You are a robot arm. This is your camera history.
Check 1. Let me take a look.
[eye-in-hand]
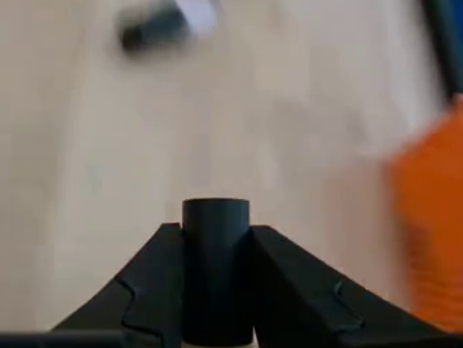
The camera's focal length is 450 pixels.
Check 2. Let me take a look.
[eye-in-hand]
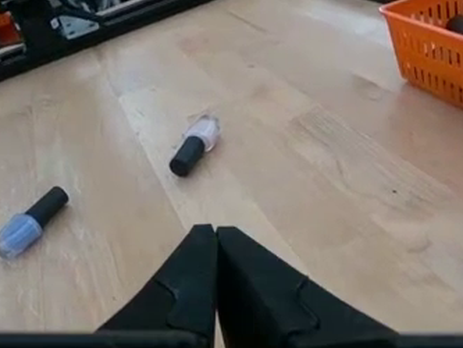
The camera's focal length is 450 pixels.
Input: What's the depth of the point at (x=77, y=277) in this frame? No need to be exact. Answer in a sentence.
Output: The distance from the camera to the point at (x=77, y=277) comes out to 27 centimeters.
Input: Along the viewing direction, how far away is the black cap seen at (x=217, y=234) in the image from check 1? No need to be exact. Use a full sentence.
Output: From the look of it, the black cap seen at (x=217, y=234) in the image from check 1 is 9 centimeters from the camera.
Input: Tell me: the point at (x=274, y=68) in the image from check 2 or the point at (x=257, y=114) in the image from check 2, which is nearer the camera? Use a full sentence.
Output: When the point at (x=274, y=68) in the image from check 2 and the point at (x=257, y=114) in the image from check 2 are compared by distance to the camera, the closer is the point at (x=257, y=114) in the image from check 2.
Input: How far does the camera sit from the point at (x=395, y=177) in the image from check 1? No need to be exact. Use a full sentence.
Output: The distance between the lens and the point at (x=395, y=177) in the image from check 1 is 30 centimeters.
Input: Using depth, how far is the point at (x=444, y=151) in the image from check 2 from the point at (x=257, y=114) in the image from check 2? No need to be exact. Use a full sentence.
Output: The point at (x=444, y=151) in the image from check 2 and the point at (x=257, y=114) in the image from check 2 are 14 centimeters apart.
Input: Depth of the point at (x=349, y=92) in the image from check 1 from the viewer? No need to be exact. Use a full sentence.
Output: The distance from the camera to the point at (x=349, y=92) in the image from check 1 is 32 centimeters.
